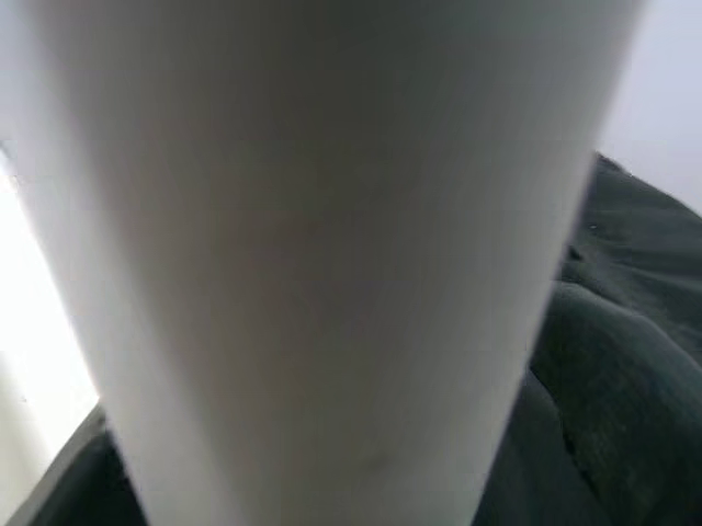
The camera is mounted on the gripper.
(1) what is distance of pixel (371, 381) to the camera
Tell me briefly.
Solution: 6 centimetres or so.
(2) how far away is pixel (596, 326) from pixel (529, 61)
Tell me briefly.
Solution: roughly 4 centimetres
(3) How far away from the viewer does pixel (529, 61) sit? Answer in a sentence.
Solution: I'd estimate 7 centimetres.
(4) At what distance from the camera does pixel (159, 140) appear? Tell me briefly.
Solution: 4 centimetres or so.
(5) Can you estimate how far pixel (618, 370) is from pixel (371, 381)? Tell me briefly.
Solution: ~4 centimetres
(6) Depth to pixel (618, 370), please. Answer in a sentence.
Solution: That's 6 centimetres.
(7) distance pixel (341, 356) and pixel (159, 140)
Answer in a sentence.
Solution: I get 4 centimetres.
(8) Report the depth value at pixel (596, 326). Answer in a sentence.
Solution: It's 7 centimetres away.
